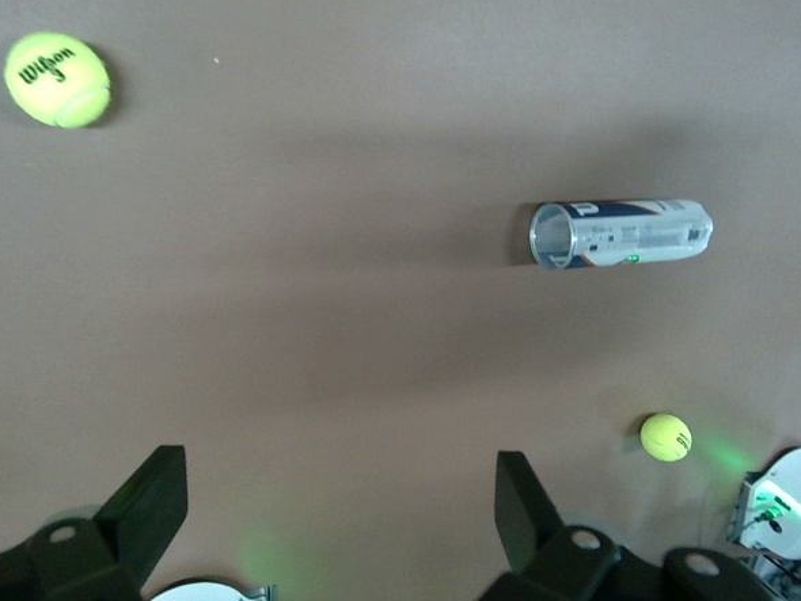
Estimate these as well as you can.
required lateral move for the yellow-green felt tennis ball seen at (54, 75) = left
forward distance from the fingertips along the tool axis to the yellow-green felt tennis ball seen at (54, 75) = 23.0 centimeters
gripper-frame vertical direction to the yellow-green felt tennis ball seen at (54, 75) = up
